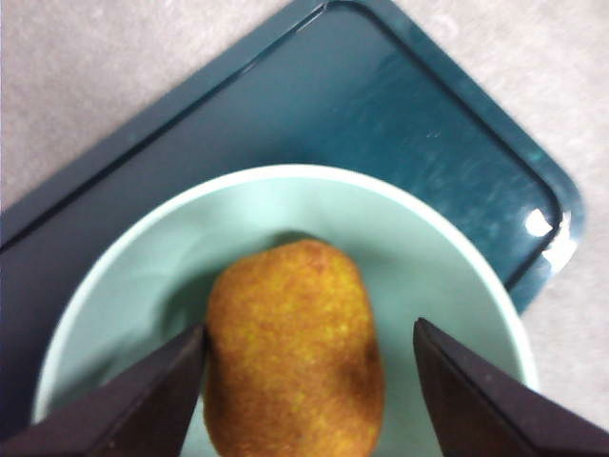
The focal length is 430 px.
Shift the hand to face the bowl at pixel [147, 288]: how much over and up or down?
(1) 50 mm to the left, then 9 mm up (2) 50 mm to the right, then 9 mm up
=> 1
how far is the dark tray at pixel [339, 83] off the gripper centerline, left or right?
=> 11 mm to the right.
Using the camera on the wrist, should the hand be nudged up or down to point right at the dark tray?
(1) down (2) up
=> 2
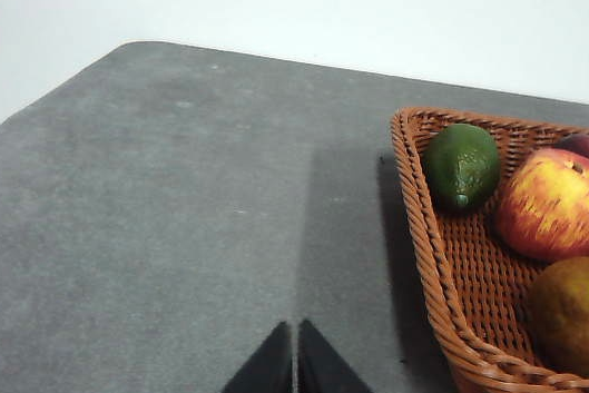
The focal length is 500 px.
how far is the wicker basket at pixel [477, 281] off the gripper centerline, left or right?
(1) 115 mm to the right (2) 115 mm to the left
=> 1
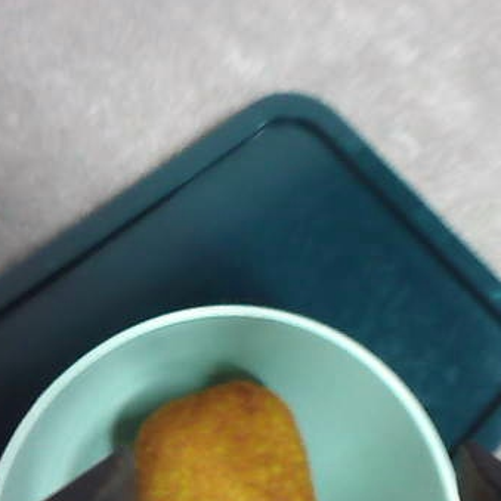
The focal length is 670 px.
how far is the dark tray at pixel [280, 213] off the gripper centerline, left or right?
=> 9 mm to the left.
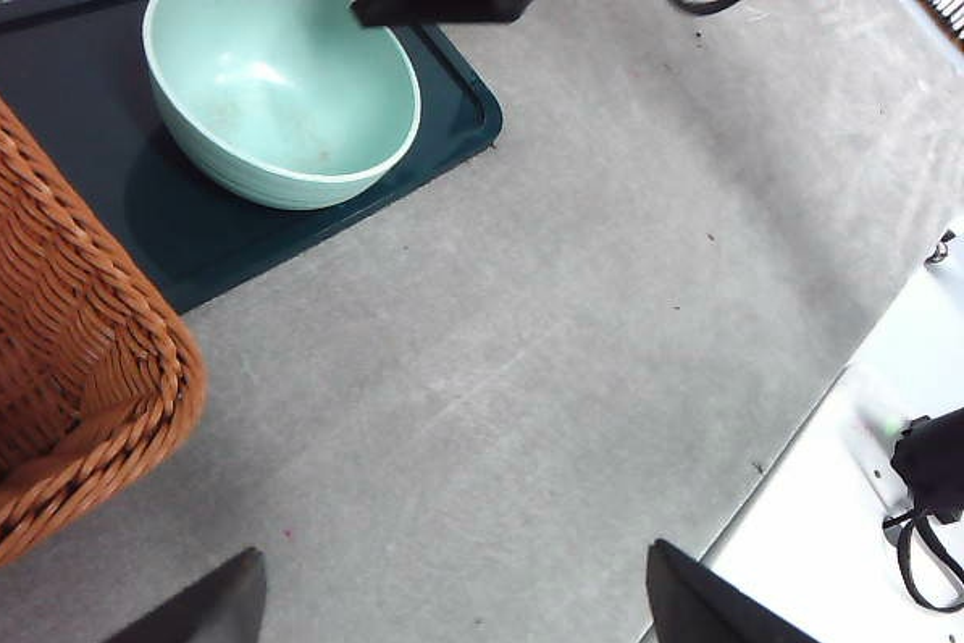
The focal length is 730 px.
how far is the wicker basket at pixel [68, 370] off the gripper centerline, left or right?
(1) 146 mm to the left (2) 146 mm to the right
=> 1
